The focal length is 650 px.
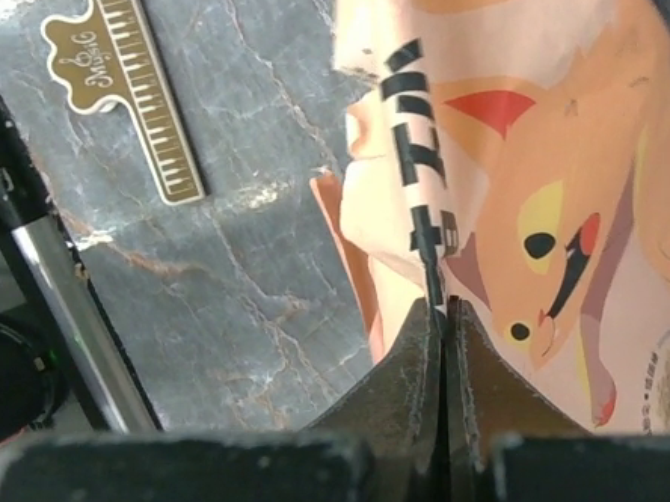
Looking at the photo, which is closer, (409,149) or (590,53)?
(409,149)

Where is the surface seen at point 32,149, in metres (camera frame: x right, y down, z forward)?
(-0.154, -0.053, 0.368)

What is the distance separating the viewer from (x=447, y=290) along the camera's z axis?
123 millimetres

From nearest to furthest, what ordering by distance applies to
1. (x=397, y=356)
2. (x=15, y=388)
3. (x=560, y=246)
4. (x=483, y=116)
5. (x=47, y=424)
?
1. (x=397, y=356)
2. (x=483, y=116)
3. (x=560, y=246)
4. (x=15, y=388)
5. (x=47, y=424)

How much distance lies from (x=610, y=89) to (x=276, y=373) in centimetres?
25.2

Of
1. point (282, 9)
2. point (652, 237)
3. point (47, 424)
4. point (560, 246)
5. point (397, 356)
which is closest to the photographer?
point (397, 356)

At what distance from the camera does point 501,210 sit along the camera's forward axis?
0.149m

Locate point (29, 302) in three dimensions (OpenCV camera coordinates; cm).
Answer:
(-16.5, 2.8, 39.3)

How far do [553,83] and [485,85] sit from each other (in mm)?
20

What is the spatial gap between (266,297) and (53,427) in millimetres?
165

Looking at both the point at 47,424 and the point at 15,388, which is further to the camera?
the point at 47,424

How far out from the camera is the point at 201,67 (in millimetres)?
321

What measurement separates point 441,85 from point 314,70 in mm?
173

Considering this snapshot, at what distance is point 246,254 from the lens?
34.5 cm

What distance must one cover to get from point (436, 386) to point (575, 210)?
89 millimetres

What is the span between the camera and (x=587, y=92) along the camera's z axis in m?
0.155

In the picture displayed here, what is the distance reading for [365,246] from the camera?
0.136m

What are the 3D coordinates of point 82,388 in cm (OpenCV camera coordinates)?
(-14.2, 7.9, 40.6)

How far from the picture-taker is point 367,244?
5.31 inches

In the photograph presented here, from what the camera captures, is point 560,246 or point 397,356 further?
point 560,246

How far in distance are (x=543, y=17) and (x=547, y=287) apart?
0.068 meters

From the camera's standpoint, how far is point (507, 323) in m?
0.158

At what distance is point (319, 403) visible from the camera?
36.1 centimetres
